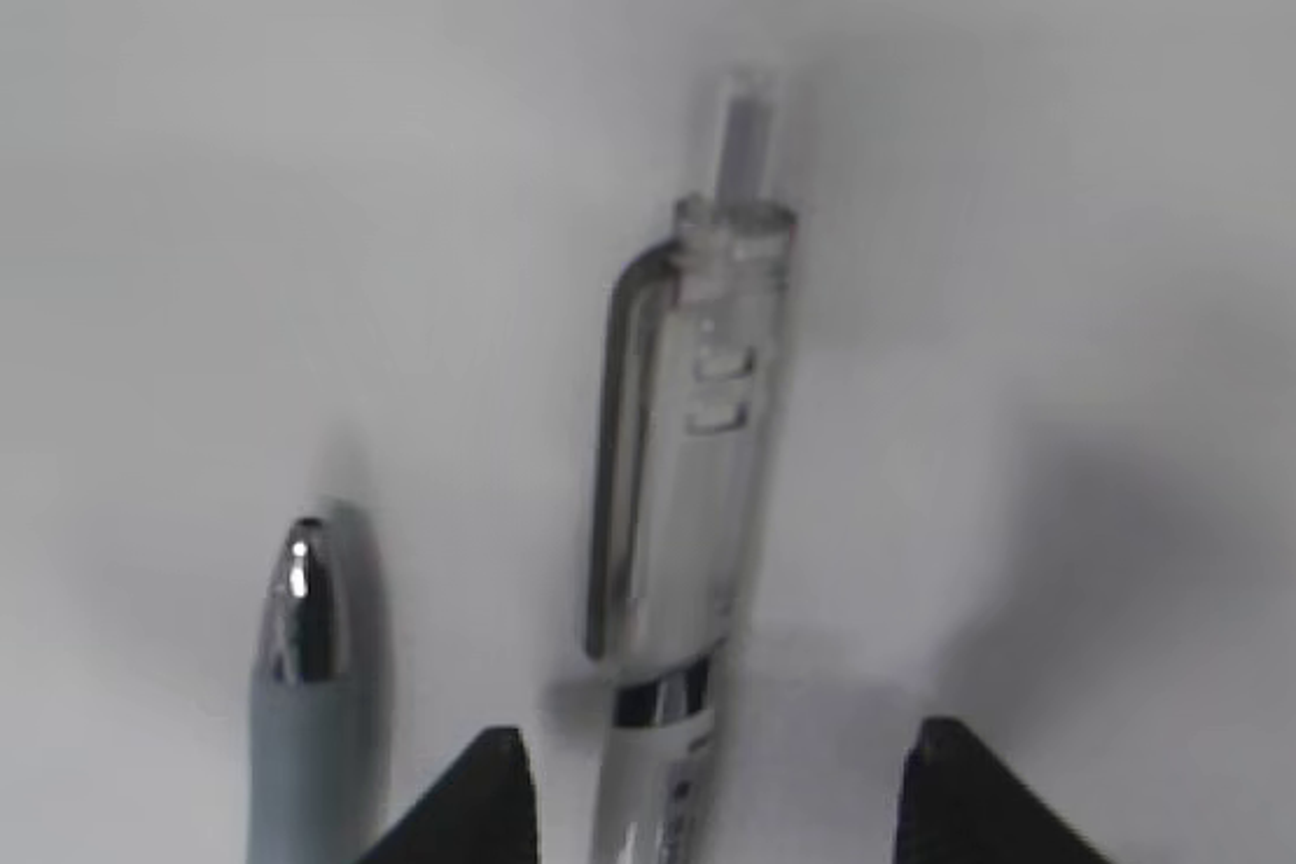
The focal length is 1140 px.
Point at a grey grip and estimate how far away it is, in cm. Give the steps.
Position in the image: (311, 799)
Edges: (250, 811), (374, 814)
Size in pixels = sqrt((374 - 250)**2 + (814 - 811)**2) = 124 px
Real size ~ 1.3 cm
Depth = focal length * real size / size in pixels = 1140 * 1.3 / 124 = 12.0 cm
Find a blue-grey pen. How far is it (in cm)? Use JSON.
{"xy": [307, 729], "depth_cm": 12.0}
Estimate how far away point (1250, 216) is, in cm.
9.9
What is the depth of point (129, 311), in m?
0.12
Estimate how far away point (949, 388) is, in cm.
10.7
